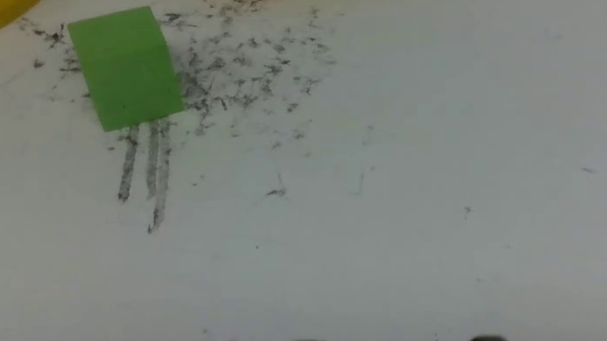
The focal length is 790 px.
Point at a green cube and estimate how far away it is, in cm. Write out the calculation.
Location: (123, 54)
Edge pixels: (108, 14), (146, 121)
Size in pixels = √((146 - 108)² + (121 - 14)²) = 114 px
Real size ≈ 4.7 cm
Distance = focal length × real size / size in pixels = 790 × 4.7 / 114 = 32.6 cm
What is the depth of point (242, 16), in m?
0.399
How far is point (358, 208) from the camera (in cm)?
29.8
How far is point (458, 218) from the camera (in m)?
0.293
